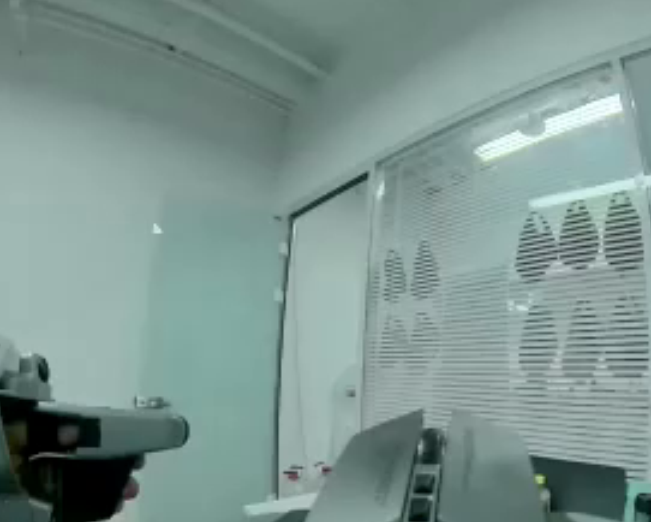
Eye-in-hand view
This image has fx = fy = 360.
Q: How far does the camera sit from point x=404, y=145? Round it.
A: About 1.9 m.
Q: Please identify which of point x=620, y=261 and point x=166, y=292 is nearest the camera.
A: Point x=620, y=261.
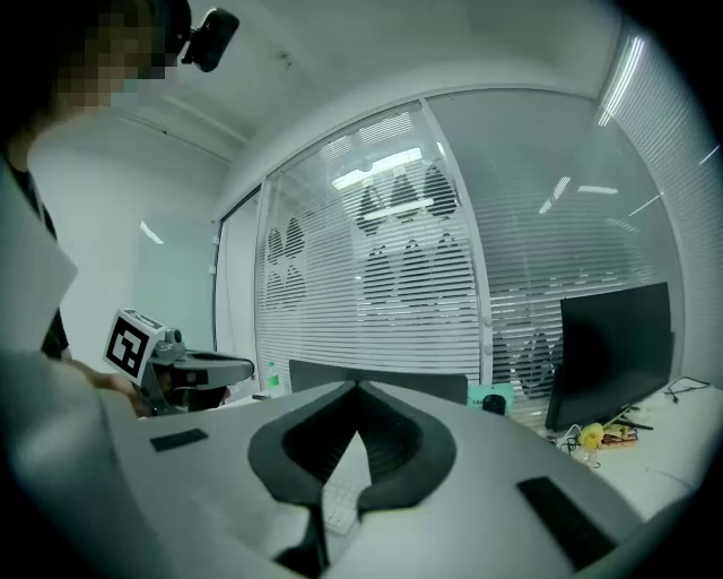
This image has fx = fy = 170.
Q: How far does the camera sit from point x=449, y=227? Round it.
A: About 0.6 m.
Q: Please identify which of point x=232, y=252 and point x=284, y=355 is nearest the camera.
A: Point x=284, y=355.
